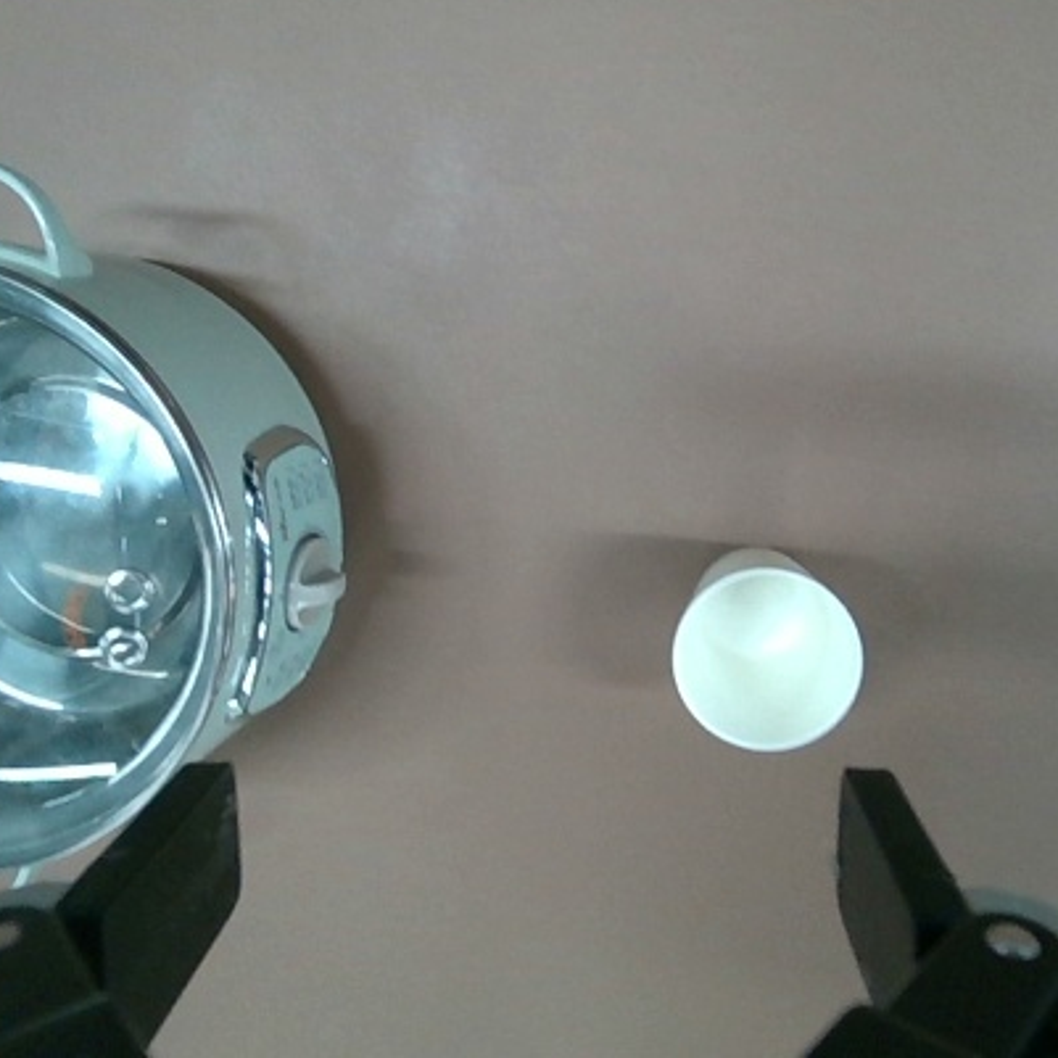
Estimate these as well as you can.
I'm wondering whether the cup is less wide than 58 mm.

No.

Please tell me the depth of the cup as seen from the camera. In millimetres, please.

421

